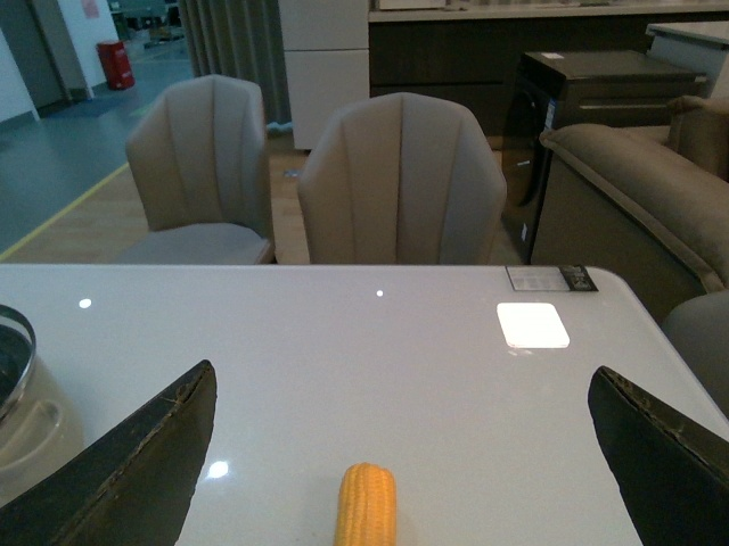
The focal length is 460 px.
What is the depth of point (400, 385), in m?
0.584
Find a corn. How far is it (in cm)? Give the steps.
Pixel: (365, 503)
Edges: (338, 504), (395, 505)
Size in the image = √((395 − 338)² + (505 − 504)²) = 57 px
Real size ≈ 4.8 cm
Depth = focal length × real size ÷ size in the image = 460 × 4.8 ÷ 57 = 38.7 cm
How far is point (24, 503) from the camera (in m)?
0.062
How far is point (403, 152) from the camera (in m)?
1.003
